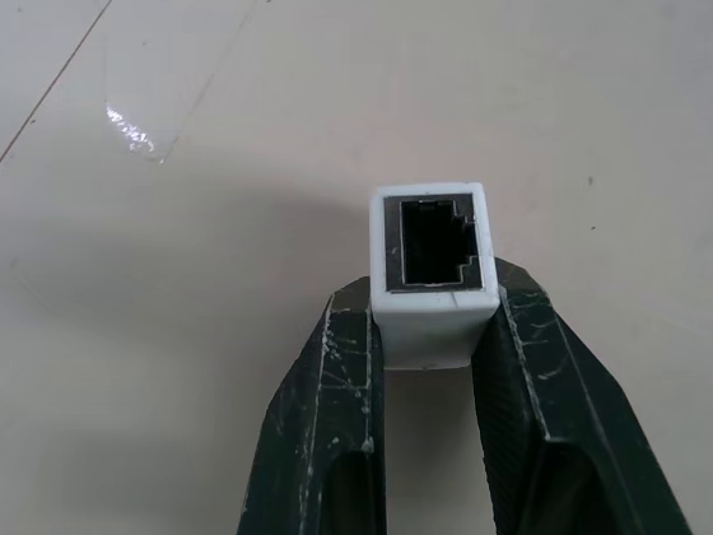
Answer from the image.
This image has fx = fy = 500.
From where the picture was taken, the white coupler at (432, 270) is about 8.4 cm away.
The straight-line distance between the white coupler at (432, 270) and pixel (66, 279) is 8.4 cm.
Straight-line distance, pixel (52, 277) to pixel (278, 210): 5.3 cm.
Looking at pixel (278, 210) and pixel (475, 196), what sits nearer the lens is pixel (475, 196).
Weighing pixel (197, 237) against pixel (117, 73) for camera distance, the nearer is pixel (197, 237).
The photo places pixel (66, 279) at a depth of 11.5 cm.
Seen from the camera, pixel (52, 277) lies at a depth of 11.6 cm.
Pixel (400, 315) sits 7.4 cm from the camera.
